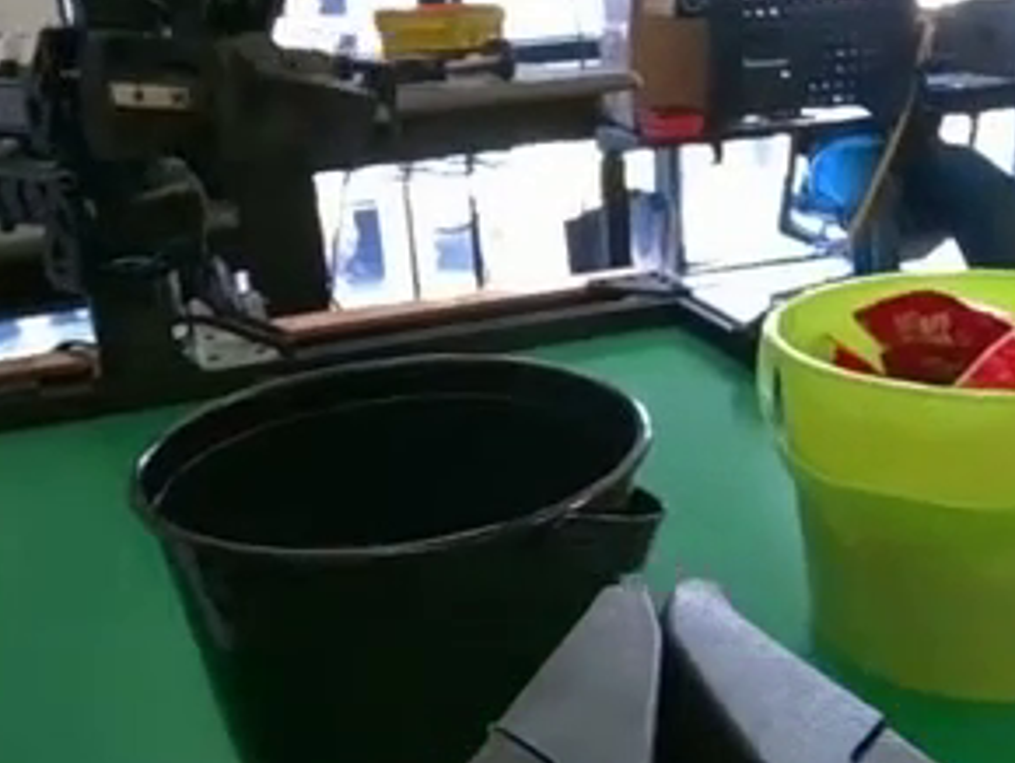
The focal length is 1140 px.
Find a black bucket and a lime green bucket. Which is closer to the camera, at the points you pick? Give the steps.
Black bucket: pixel (400, 512), depth ≈ 40.2 cm
Lime green bucket: pixel (974, 579), depth ≈ 35.9 cm
Depths: 35.9 < 40.2
Answer: lime green bucket
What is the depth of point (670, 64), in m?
2.55
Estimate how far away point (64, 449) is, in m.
0.66
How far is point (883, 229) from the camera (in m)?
3.08
